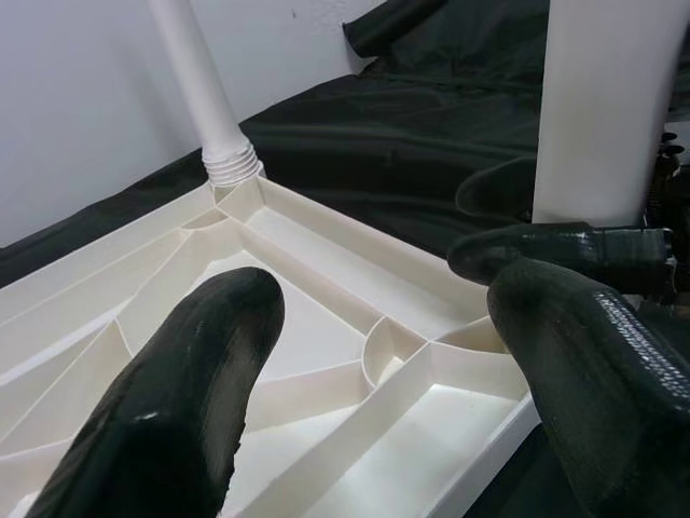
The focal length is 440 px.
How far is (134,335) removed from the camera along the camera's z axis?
0.28 metres

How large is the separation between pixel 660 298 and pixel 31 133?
528 mm

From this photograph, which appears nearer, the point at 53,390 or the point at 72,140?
the point at 53,390

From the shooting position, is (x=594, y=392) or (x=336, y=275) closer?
(x=594, y=392)

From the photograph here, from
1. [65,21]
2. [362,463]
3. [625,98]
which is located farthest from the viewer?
[65,21]

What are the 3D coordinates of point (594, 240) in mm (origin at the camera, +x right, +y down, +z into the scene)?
(84, -7, 154)

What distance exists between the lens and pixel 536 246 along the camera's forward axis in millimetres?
161

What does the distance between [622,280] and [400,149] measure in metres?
0.30

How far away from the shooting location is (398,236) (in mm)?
330

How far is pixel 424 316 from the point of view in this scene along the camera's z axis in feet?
0.82

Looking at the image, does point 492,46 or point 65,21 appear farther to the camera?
point 492,46

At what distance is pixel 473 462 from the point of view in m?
0.17

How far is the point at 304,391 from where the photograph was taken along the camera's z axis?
221 millimetres

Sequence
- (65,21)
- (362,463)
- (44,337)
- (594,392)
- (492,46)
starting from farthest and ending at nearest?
(492,46) → (65,21) → (44,337) → (362,463) → (594,392)

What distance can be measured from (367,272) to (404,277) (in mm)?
26

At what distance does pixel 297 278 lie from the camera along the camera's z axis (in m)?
0.30

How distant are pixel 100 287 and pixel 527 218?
285mm

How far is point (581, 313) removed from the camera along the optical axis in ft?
0.23

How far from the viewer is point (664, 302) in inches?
6.04

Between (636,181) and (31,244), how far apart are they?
0.49 metres

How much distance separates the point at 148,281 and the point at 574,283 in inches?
11.57

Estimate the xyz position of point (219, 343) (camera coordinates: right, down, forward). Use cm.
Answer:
(-2.1, 1.3, 7.0)

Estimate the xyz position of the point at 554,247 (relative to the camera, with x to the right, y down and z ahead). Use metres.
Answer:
(0.072, -0.005, 0.158)
